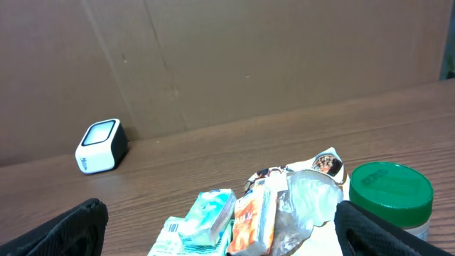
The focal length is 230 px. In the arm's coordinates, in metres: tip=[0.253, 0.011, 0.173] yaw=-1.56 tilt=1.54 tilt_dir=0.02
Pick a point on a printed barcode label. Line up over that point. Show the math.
Printed barcode label: pixel (171, 230)
Going straight down, the gripper lands: below the picture
Offset right in the picture ≈ -0.115 m
Offset up in the picture ≈ 0.149 m
Picture right, in the arm's axes = (cos(yaw), sin(yaw)) = (cos(-1.56), sin(-1.56)) = (0.011, -1.000)
Picture up, in the arm's axes = (-sin(yaw), cos(yaw)) = (1.000, 0.011)
Move = offset right × picture right + offset up × picture up = -0.115 × (0.011, -1.000) + 0.149 × (1.000, 0.011) = (0.148, 0.117) m
Goal = tip + move = (0.253, 0.011) + (0.148, 0.117) = (0.401, 0.128) m
Distance to move = √(0.148² + 0.117²) = 0.189 m
Lined up before the move (within 0.02 m)? 0.189 ≥ 0.02, so no
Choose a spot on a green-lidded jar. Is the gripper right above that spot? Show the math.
Green-lidded jar: pixel (391, 189)
Going straight down, the gripper lands: below the picture
Offset right in the picture ≈ 0.121 m
Offset up in the picture ≈ 0.078 m
Picture right, in the arm's axes = (cos(yaw), sin(yaw)) = (cos(-1.56), sin(-1.56)) = (0.011, -1.000)
Picture up, in the arm's axes = (-sin(yaw), cos(yaw)) = (1.000, 0.011)
Move = offset right × picture right + offset up × picture up = 0.121 × (0.011, -1.000) + 0.078 × (1.000, 0.011) = (0.079, -0.120) m
Goal = tip + move = (0.253, 0.011) + (0.079, -0.120) = (0.332, -0.109) m
Distance to move = √(0.079² + (-0.120)²) = 0.144 m
Lined up (within 0.02 m)? 0.144 ≥ 0.02, so no
